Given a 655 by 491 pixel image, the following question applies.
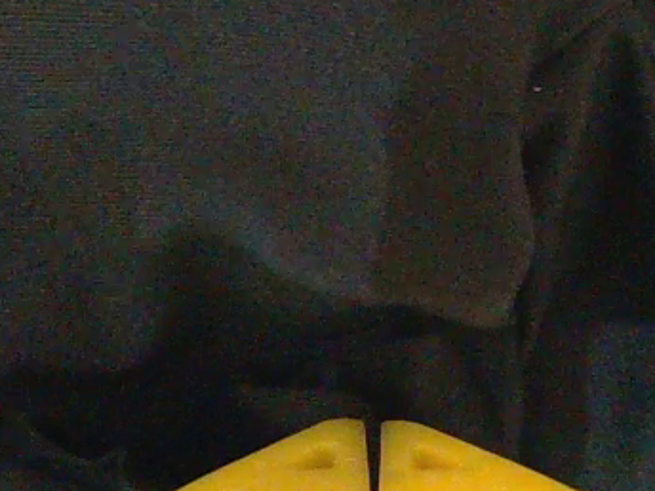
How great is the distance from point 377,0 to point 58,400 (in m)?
0.075

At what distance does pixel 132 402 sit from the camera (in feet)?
0.382

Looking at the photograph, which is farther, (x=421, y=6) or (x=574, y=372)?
(x=574, y=372)

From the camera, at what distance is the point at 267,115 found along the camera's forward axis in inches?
3.51

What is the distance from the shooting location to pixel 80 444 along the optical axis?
4.60 inches

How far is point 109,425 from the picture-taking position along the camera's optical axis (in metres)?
0.117

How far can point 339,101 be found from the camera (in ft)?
0.286

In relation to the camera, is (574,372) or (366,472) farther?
(574,372)

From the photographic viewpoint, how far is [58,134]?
0.094 metres

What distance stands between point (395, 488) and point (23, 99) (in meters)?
0.063

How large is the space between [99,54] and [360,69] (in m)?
0.031

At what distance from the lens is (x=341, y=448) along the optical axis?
0.085 metres

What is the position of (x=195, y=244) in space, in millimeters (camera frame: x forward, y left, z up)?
(99, 17, 0)

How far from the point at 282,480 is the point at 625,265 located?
0.216ft

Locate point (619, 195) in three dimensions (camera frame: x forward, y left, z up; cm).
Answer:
(11.1, -4.5, 0.8)

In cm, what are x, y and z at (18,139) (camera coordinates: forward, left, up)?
(9.5, 3.9, 1.3)

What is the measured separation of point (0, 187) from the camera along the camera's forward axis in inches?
3.88

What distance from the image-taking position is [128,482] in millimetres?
116

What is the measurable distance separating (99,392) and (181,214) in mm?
35

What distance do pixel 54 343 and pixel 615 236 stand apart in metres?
0.085
